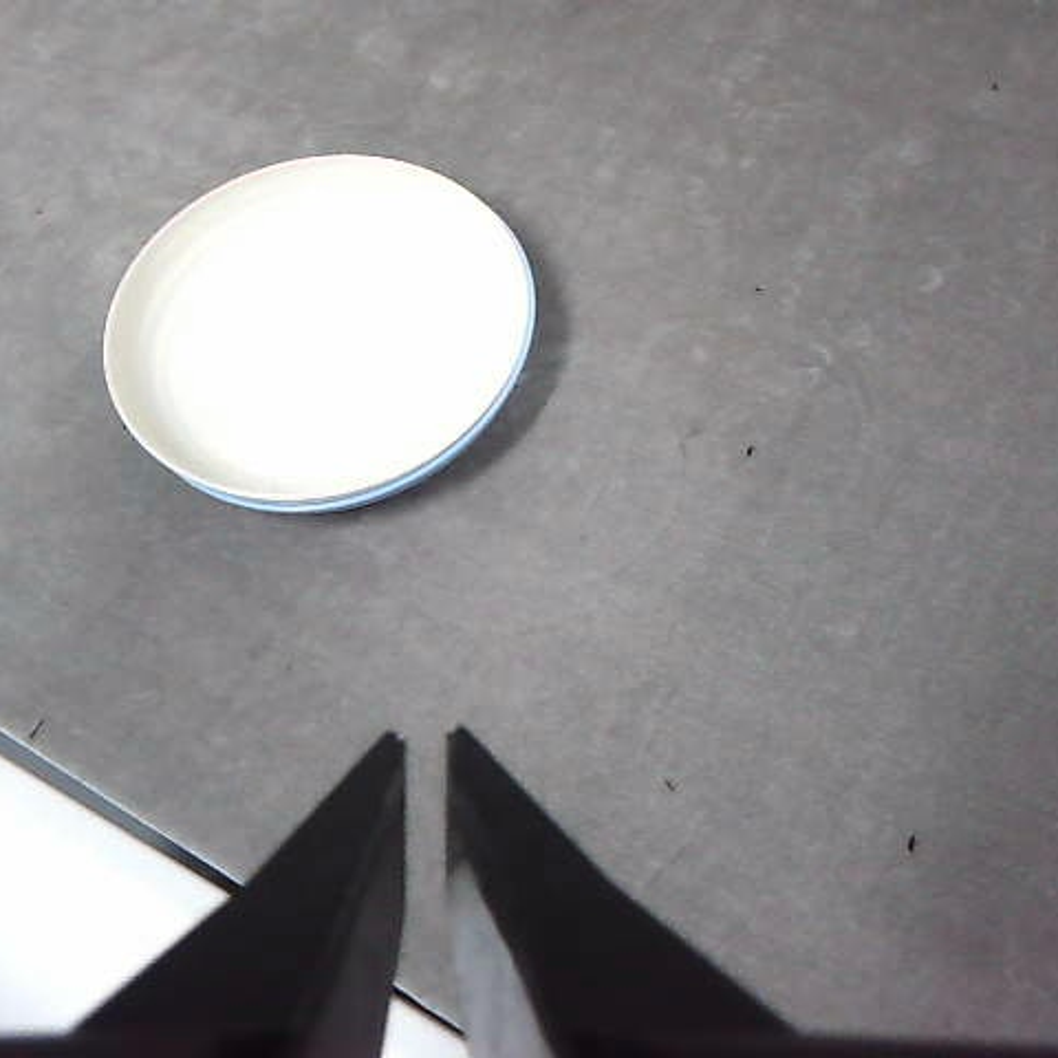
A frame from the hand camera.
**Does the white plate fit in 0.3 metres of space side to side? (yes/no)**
yes

